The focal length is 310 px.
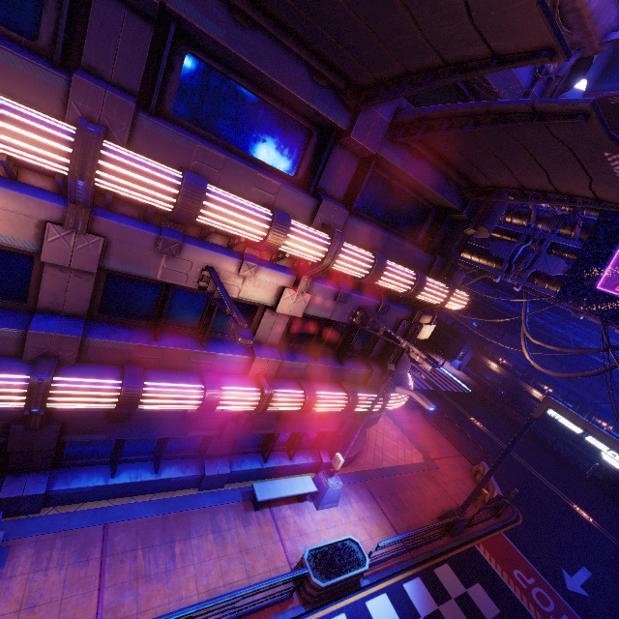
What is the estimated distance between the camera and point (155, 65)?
5691 millimetres

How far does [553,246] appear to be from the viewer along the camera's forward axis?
13828 mm

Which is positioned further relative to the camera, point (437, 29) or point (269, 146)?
point (269, 146)

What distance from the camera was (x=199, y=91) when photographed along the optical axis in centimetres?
629

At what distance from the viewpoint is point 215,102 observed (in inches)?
255

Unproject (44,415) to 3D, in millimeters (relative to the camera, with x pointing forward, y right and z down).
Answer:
(6863, -5866, 2349)

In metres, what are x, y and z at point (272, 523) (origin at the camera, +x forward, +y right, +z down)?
(10.49, -1.26, 7.26)

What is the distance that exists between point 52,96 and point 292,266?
548cm

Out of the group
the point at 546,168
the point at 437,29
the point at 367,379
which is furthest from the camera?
the point at 367,379

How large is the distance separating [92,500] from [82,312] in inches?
229

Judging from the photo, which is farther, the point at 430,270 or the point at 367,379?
the point at 367,379

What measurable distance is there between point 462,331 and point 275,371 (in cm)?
3633

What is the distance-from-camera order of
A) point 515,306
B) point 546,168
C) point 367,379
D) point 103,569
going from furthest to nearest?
1. point 515,306
2. point 367,379
3. point 103,569
4. point 546,168

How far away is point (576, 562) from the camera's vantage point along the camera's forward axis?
15477 millimetres

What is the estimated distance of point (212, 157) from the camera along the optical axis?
20.6 ft

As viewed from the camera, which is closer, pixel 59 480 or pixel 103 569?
pixel 103 569

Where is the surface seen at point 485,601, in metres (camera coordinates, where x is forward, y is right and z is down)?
(11.42, 6.48, 10.76)

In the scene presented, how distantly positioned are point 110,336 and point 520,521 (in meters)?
21.4

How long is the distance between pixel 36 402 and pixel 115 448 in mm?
3671

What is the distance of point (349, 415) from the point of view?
12.5m

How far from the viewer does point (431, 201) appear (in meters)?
10.0

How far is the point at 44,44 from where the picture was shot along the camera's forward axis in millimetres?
4992

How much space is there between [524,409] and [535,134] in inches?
1405
